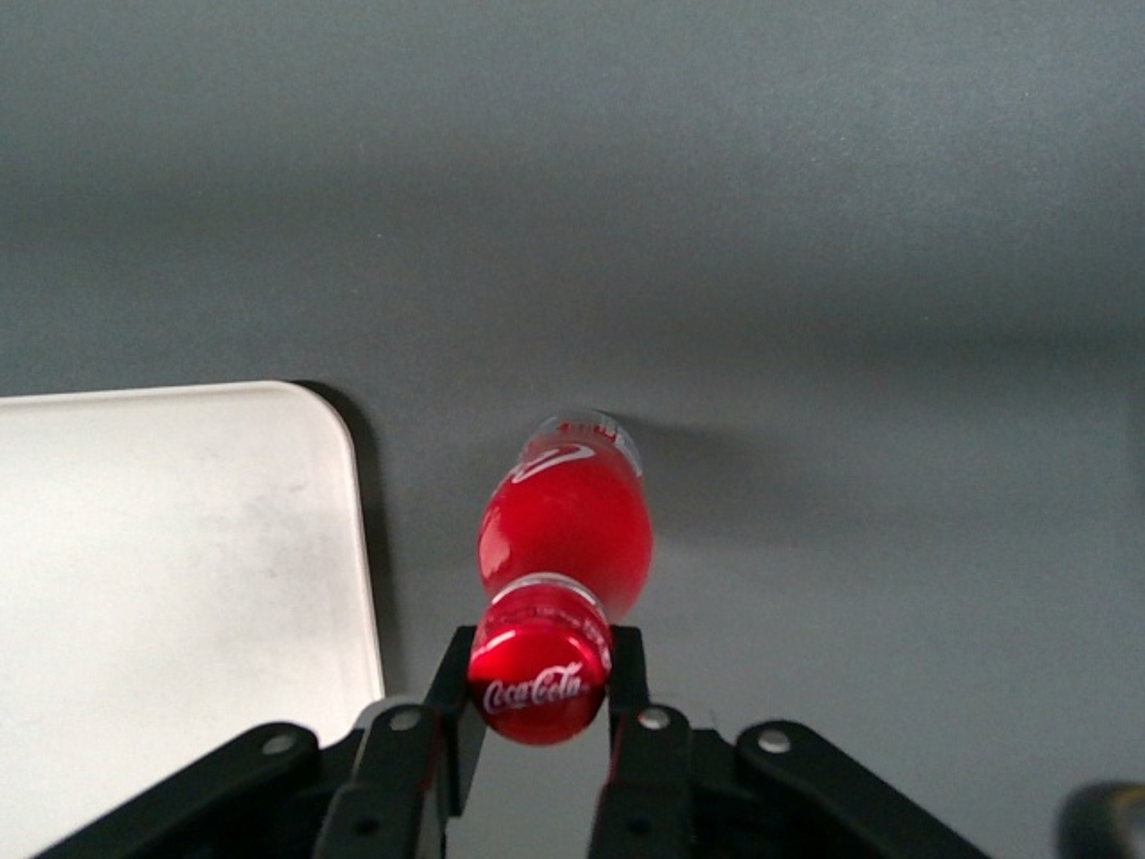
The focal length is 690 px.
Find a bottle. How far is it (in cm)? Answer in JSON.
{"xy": [566, 528], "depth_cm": 17.5}
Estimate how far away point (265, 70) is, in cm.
27.8
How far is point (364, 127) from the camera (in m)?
0.281
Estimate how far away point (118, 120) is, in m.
0.282
